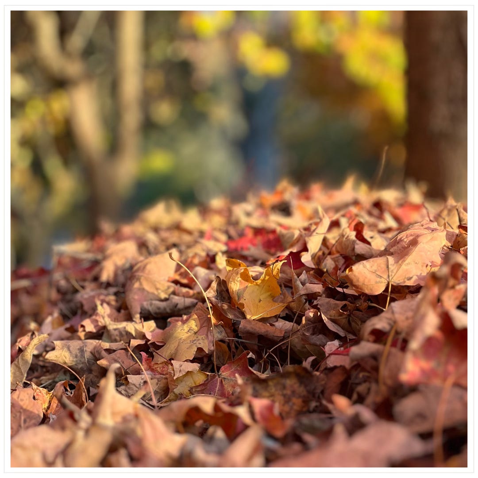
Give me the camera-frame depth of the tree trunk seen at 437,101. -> 344.3 centimetres
